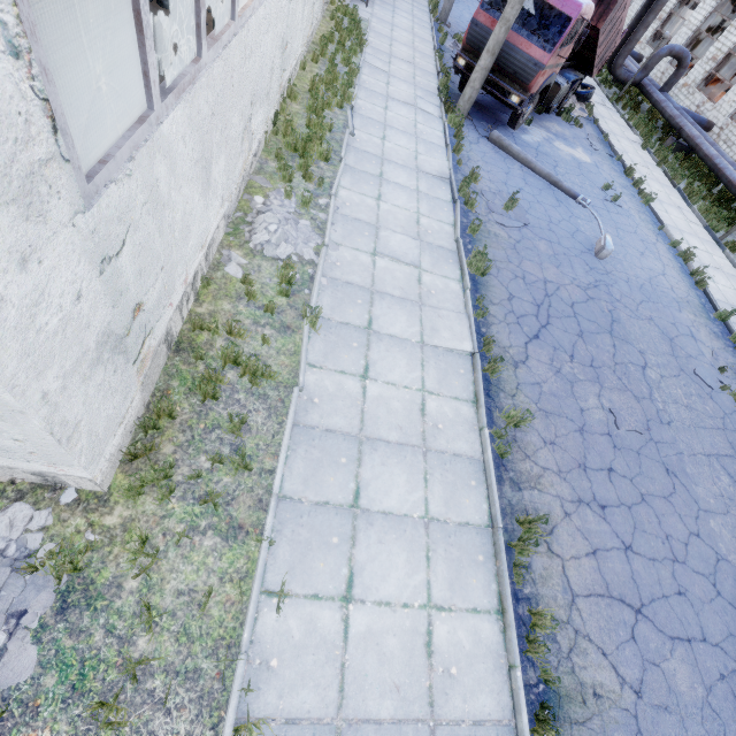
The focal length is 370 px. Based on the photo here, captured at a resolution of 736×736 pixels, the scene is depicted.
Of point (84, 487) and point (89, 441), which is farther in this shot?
point (84, 487)

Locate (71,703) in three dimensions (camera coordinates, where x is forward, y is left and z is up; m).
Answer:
(3.12, 2.51, -2.84)

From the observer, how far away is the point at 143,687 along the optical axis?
10.8 feet

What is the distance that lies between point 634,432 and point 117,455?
8546 millimetres

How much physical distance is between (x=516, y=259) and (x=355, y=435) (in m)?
6.66

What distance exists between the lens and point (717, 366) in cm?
954

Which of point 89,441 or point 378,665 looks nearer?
point 89,441

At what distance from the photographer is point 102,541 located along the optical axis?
12.3 feet

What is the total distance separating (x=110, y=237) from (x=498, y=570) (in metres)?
5.60

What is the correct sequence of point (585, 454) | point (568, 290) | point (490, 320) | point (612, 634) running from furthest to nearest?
1. point (568, 290)
2. point (490, 320)
3. point (585, 454)
4. point (612, 634)

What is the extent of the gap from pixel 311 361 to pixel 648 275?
36.6ft

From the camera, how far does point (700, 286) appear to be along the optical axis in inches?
463

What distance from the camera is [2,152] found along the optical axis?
1.75 meters

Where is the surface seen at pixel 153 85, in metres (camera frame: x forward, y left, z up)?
(3.05, 1.78, 2.34)

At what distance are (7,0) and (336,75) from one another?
12.0 m

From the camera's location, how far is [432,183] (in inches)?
391

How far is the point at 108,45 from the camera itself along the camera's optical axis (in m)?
8.34

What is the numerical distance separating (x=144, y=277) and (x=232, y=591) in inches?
132

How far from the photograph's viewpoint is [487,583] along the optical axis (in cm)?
475

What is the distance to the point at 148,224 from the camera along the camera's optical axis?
11.4 ft

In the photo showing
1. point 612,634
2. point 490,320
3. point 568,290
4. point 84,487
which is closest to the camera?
point 84,487

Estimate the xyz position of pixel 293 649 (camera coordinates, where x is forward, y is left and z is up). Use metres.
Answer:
(3.78, 0.76, -2.89)

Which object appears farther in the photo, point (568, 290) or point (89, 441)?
point (568, 290)
